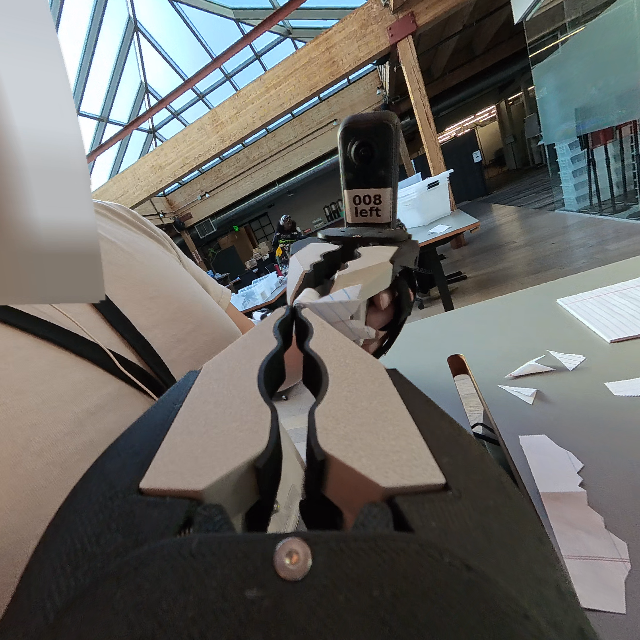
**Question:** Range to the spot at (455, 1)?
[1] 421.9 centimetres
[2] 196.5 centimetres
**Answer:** 1

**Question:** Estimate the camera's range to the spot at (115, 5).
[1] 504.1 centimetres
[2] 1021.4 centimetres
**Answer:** 1

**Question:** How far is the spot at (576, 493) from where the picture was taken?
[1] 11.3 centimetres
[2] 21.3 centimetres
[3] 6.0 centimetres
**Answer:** 2

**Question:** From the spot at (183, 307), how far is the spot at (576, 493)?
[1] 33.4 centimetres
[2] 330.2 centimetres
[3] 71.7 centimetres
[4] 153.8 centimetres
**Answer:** 1

